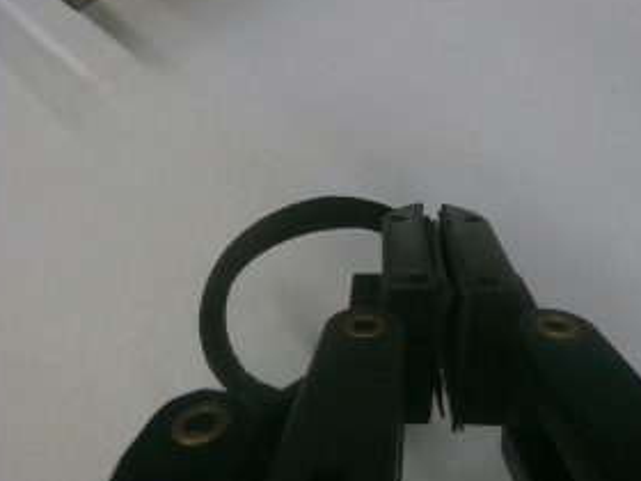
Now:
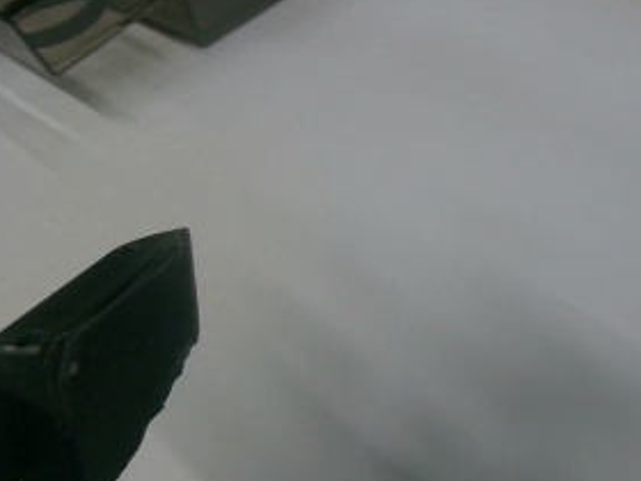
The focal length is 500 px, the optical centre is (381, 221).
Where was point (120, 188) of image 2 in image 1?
[157, 170]
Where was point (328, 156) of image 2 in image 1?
[424, 150]
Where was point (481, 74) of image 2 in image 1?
[629, 44]
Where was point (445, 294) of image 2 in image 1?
hidden
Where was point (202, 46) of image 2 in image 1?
out of view
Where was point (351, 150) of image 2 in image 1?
[454, 143]
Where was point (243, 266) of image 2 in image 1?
[313, 304]
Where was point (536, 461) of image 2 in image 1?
out of view
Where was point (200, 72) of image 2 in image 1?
[260, 6]
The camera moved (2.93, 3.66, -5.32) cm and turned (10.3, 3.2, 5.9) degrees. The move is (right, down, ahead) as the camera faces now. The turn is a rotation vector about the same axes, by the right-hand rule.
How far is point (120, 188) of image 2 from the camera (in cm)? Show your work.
Match in image 1: (157, 170)
Lens distortion: small
Corrected for the turn = (157, 170) rotated by (-10.3, -3.2, -5.9) degrees = (123, 285)
Parallax in y = 285 − 188 = 97 px
Pixels from centre = 285 − 221 = 64 px
Depth = (focal length × move down − pixels from centre × move ahead) ÷ parallax = (500 × 3.66 − 64 × (-5.32)) ÷ 97 = (1830 − (-340.48)) ÷ 97 = 2170.48 ÷ 97 = 22.4 cm
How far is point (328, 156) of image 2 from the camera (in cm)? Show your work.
Match in image 1: (424, 150)
Lens distortion: small
Corrected for the turn = (424, 150) rotated by (-10.3, -3.2, -5.9) degrees = (393, 238)
Parallax in y = 238 − 156 = 82 px
Pixels from centre = 238 − 221 = 17 px
Depth = (focal length × move down − pixels from centre × move ahead) ÷ parallax = (500 × 3.66 − 17 × (-5.32)) ÷ 82 = (1830 − (-90.44)) ÷ 82 = 1920.44 ÷ 82 = 23.4 cm
